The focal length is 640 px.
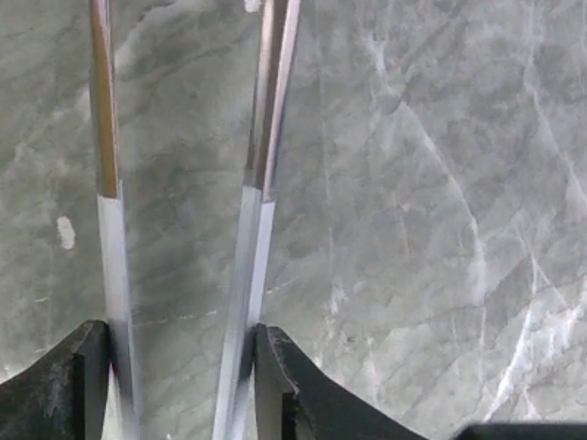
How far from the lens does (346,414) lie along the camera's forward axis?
9.0 cm

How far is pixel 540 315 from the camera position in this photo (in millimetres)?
208

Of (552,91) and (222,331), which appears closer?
(222,331)

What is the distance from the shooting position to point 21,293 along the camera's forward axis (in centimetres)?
15.1

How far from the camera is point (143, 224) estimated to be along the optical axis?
0.16m

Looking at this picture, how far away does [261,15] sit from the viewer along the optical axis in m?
0.16

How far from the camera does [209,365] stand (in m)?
0.17

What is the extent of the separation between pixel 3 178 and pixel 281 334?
7.5 cm

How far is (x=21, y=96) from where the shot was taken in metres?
0.14

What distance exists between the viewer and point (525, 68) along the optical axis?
18.8cm

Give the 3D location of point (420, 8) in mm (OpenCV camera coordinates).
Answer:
(32, -54, 174)

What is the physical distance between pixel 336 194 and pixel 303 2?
0.05 meters

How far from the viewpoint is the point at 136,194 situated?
15.7 centimetres

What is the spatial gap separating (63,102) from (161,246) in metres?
0.04

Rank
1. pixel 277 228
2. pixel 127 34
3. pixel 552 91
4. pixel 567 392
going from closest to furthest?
pixel 127 34 < pixel 277 228 < pixel 552 91 < pixel 567 392

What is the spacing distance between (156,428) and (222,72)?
97 mm

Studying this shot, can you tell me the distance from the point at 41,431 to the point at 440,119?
13.5 cm

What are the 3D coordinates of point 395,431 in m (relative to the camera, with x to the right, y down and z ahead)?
(0.013, 0.028, 0.084)

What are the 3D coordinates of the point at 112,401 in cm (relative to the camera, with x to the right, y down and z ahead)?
(-4.8, 4.8, 16.3)

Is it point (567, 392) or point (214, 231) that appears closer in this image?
point (214, 231)

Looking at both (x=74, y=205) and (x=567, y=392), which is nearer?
(x=74, y=205)

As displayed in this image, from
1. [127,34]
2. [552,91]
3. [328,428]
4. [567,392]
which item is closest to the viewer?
[328,428]
